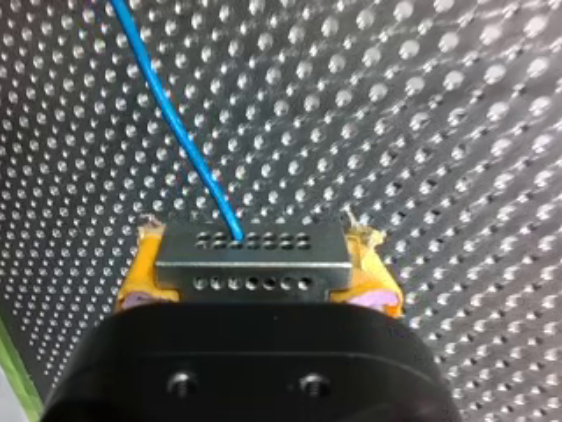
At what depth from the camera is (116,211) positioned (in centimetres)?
41.9

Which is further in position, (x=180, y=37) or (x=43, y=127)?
(x=43, y=127)

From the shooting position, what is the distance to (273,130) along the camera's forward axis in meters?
0.337

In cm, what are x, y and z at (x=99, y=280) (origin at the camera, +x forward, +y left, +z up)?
(46.5, 16.3, -6.2)

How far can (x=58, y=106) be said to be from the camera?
0.391 m

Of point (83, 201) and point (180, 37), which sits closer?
point (180, 37)

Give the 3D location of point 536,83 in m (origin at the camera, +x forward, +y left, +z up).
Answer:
(0.272, -0.127, 0.063)

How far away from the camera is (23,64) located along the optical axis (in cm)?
38.7

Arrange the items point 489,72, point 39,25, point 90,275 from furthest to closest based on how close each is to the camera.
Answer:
point 90,275
point 39,25
point 489,72

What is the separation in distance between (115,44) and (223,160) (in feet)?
0.342

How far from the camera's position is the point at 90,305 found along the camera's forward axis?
0.486 metres

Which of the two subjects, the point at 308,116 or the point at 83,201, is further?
the point at 83,201

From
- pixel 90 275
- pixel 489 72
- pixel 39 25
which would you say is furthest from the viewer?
pixel 90 275

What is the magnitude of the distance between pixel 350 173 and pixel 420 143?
0.046 metres

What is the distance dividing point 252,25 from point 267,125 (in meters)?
0.060

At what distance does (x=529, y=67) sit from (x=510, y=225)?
89 mm

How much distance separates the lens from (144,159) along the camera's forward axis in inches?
15.20

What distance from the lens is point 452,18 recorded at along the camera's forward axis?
27.4 centimetres

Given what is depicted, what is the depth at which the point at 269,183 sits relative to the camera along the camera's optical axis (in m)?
0.355

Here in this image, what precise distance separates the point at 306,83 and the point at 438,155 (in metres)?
0.086

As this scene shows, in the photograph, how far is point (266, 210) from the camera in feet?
1.209

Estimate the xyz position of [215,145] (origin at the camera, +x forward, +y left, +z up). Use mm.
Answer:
(356, 44, 44)

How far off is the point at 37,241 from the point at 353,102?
32.2cm
